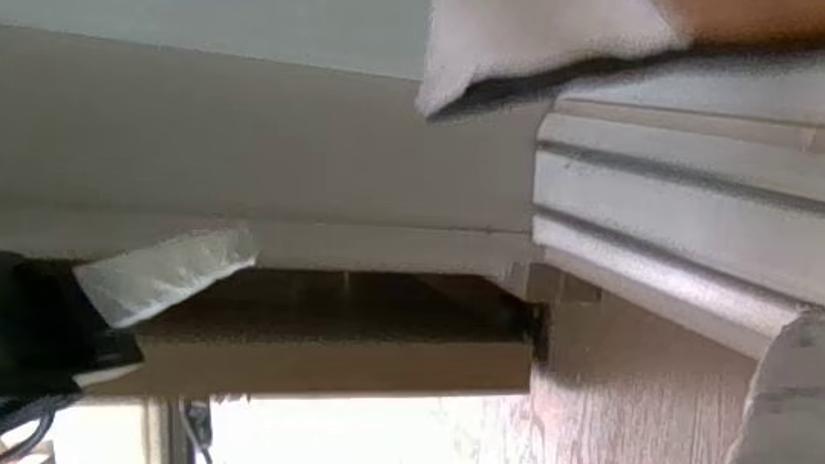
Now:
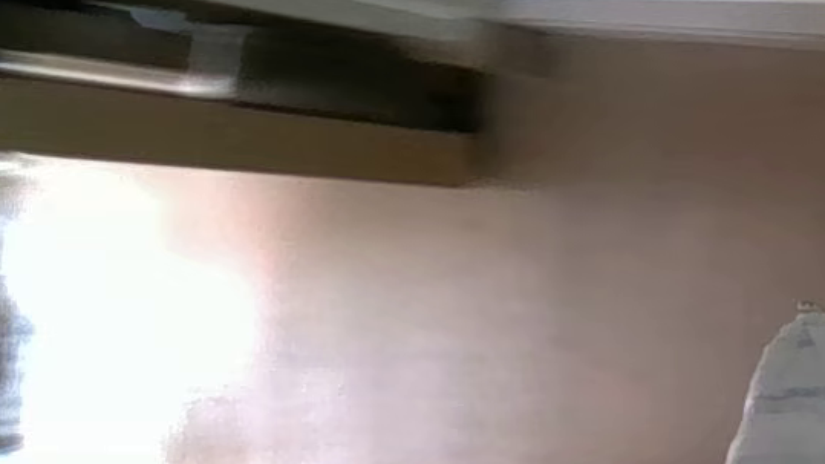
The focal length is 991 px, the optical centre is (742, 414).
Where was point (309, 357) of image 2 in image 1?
out of view
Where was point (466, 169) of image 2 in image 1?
[532, 366]
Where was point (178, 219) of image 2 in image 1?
hidden
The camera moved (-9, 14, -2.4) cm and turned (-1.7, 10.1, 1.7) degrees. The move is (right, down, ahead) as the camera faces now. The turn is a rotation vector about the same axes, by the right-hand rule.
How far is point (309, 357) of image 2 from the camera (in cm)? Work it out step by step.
Match in image 1: out of view, so can't triangulate
Depth by eye ≈ 106.8 cm
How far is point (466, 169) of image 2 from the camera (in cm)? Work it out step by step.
Match in image 1: (532, 366)
Lens distortion: small
Corrected for the turn = (532, 366) rotated by (1.7, -10.1, -1.7) degrees = (338, 342)
Shift in y = 342 − 169 = 173 px
Pixels from centre = 342 − 414 = -72 px
Depth = (focal length × move down − pixels from centre × move ahead) ÷ shift = (991 × 14 − (-72) × (-2.4)) ÷ 173 = (13874 − 172.8) ÷ 173 = 13701.2 ÷ 173 = 79.2 cm
